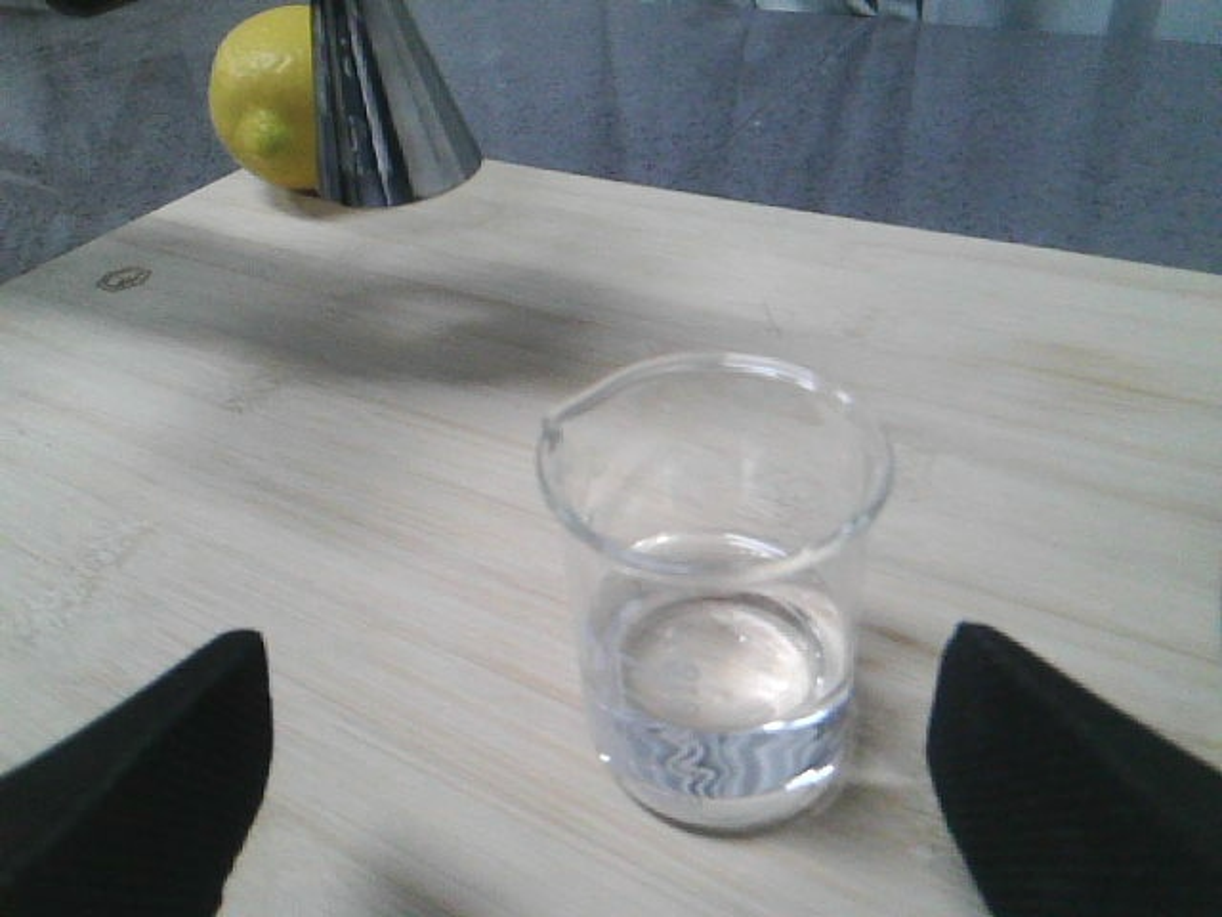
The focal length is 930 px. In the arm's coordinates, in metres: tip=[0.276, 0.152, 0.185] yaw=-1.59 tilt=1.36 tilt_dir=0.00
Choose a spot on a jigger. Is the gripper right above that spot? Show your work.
Jigger: at (396, 144)
Spot straight below the gripper: (655, 892)
Error right in the image ≈ -0.048 m
Error up in the image ≈ 0.147 m
Image right, in the arm's axes = (cos(yaw), sin(yaw)) = (cos(-1.59), sin(-1.59)) = (-0.019, -1.000)
Image up, in the arm's axes = (-sin(yaw), cos(yaw)) = (1.000, -0.019)
Move = error right * image right + error up * image up = -0.048 * (-0.019, -1.000) + 0.147 * (1.000, -0.019) = (0.148, 0.045) m
New position = tip + move = (0.276, 0.152) + (0.148, 0.045) = (0.424, 0.197) m
Distance to move = sqrt(0.148^2 + 0.045^2) = 0.155 m
Lined up (within 0.02 m)? 0.155 >= 0.02, so no
